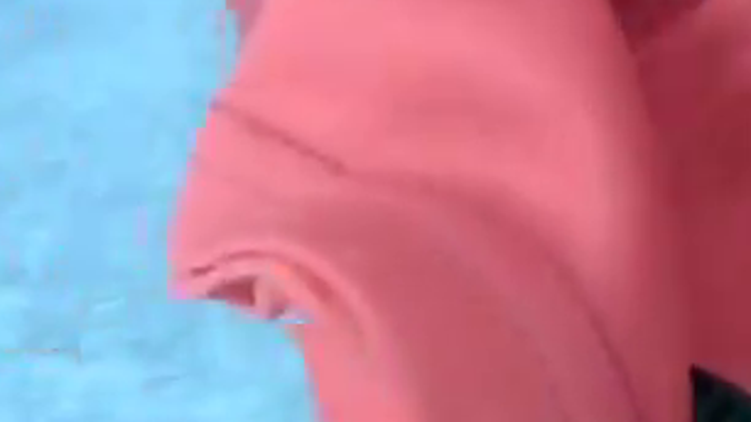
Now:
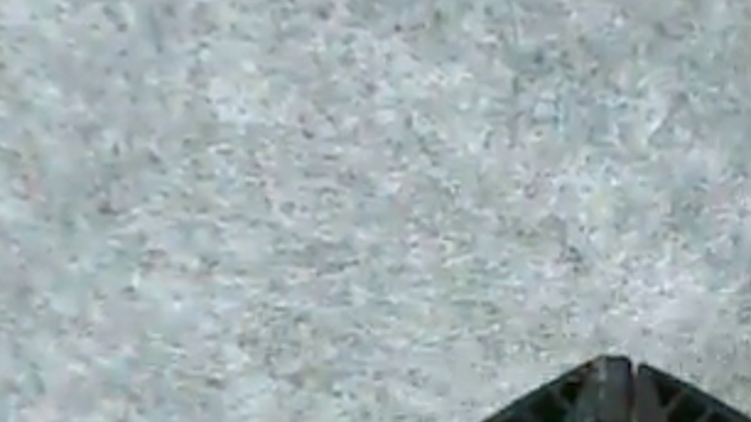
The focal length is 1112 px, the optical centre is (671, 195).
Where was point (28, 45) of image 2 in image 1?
out of view
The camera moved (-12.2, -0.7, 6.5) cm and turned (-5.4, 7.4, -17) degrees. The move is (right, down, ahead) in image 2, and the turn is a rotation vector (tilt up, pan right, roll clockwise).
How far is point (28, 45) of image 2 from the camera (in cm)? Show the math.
In image 1: out of view, so can't triangulate
Estimated depth: about 15.9 cm
